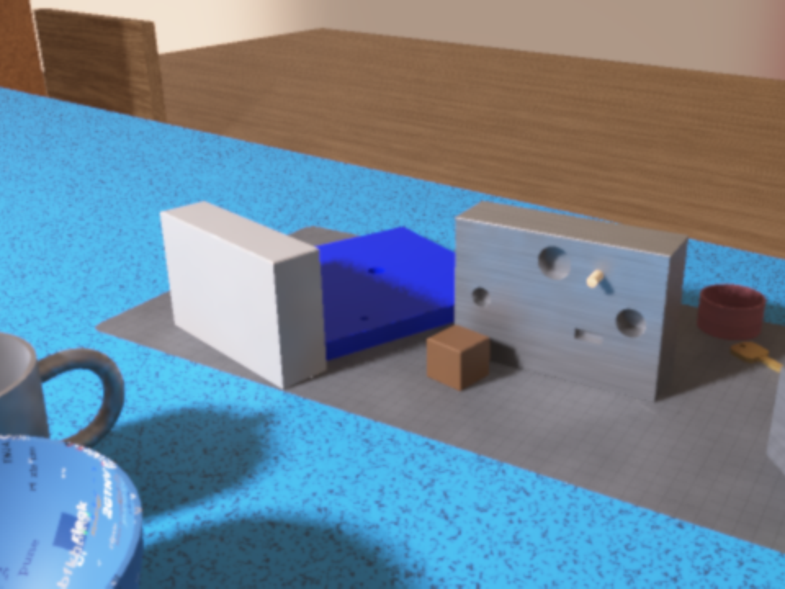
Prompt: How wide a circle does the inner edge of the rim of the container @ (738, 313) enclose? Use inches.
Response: ~1.4 in

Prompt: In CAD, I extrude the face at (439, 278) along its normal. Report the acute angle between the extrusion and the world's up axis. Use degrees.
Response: ~0 deg

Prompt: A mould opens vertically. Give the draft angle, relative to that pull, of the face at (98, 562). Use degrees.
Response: ~29 deg

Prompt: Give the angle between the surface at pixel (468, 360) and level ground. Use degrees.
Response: ~90 deg

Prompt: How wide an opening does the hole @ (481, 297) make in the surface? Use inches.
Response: ~0.5 in

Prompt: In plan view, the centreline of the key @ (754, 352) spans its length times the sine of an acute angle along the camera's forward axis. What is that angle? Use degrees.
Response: ~65 deg

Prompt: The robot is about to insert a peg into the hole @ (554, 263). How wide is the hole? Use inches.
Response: ~0.8 in

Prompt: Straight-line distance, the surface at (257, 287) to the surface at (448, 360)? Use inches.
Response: ~4.4 in

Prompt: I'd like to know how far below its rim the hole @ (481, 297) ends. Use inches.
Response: ~0.3 in

